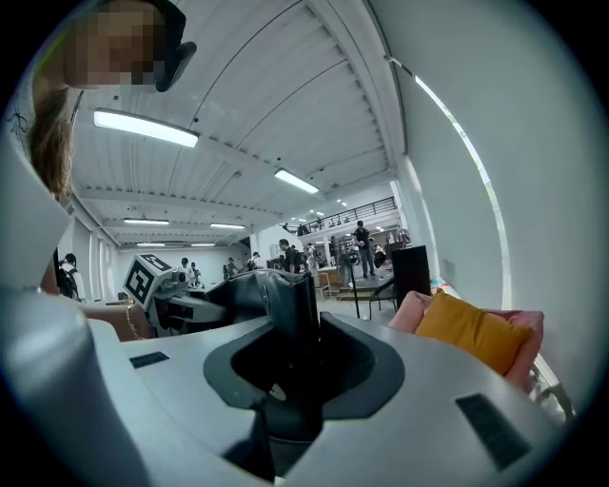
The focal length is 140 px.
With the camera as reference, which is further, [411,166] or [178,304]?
[411,166]

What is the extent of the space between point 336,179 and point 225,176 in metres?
2.426

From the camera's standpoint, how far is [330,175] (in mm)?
3025

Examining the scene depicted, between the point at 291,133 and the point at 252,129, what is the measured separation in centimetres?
54.1

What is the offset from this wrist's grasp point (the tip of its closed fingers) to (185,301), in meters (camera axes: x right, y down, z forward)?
(-0.178, 0.036, 0.067)

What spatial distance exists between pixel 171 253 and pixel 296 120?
595.6 cm

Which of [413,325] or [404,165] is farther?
[404,165]

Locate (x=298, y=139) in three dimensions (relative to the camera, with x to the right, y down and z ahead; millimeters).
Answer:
(-111, -1553, 1873)

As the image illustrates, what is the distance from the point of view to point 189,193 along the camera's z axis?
2527 mm

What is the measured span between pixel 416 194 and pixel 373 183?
144.5cm

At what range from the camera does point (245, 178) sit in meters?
2.585

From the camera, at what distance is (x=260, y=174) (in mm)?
2558

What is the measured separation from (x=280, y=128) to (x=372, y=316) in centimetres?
312.3

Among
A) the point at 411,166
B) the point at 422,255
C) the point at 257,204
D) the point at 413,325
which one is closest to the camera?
the point at 413,325

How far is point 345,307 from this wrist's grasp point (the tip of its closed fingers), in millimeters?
2972

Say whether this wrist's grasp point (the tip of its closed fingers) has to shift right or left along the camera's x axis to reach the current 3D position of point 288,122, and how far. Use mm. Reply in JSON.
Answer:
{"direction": "left", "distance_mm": 213}

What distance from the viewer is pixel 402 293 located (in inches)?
56.04

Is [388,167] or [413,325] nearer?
[413,325]

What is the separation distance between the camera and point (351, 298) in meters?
3.043

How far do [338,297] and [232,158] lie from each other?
348.3 cm

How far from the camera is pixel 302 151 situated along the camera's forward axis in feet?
7.062

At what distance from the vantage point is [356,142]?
6.734 ft

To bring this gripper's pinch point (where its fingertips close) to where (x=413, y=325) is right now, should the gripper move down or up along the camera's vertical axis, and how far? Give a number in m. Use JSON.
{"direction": "down", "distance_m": 0.333}

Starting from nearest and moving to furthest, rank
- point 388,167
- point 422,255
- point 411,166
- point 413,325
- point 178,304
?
point 178,304
point 413,325
point 422,255
point 411,166
point 388,167

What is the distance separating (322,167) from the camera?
2.705 metres

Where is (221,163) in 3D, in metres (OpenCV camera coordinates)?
(-1.393, -1.321, 1.990)

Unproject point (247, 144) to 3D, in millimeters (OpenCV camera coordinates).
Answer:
(-839, -1438, 1760)
